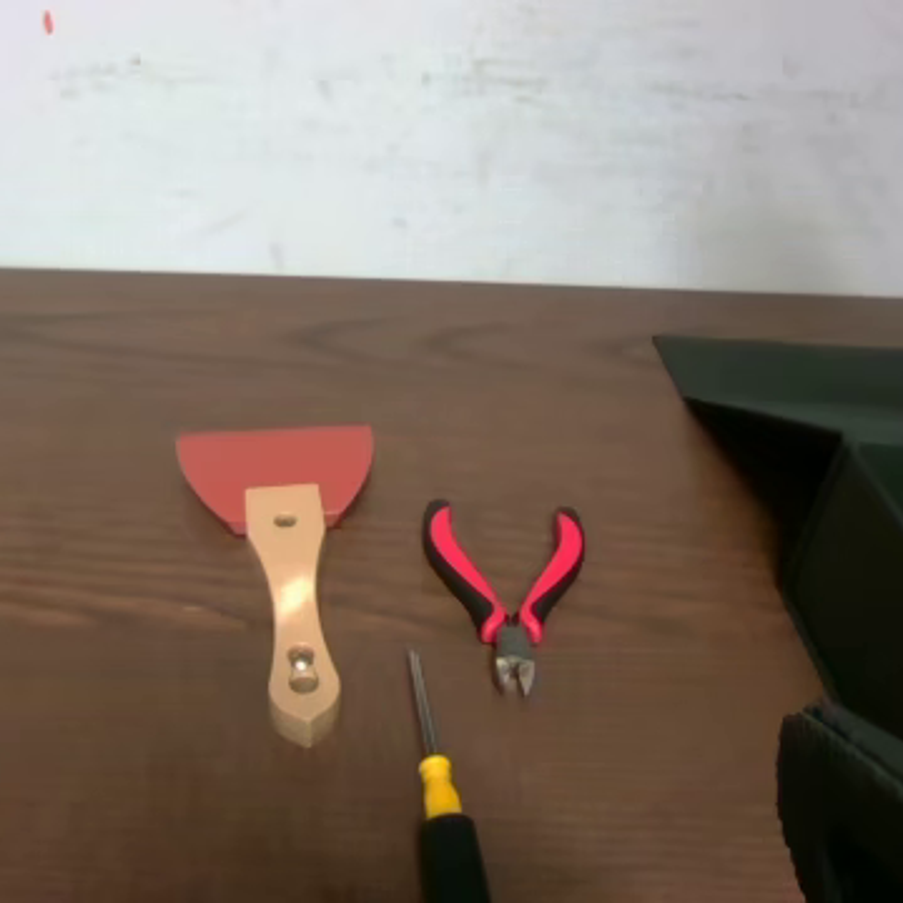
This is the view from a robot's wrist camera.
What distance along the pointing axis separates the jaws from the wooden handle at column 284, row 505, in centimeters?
around 24.8 centimeters

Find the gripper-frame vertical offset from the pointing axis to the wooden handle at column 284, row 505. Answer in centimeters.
down by 11.0 centimeters

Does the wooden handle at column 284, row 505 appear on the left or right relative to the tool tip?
left

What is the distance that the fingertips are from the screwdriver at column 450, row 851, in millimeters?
around 168 millimeters

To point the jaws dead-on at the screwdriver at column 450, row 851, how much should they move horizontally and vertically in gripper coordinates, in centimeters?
right by 1.9 centimeters and down by 13.9 centimeters

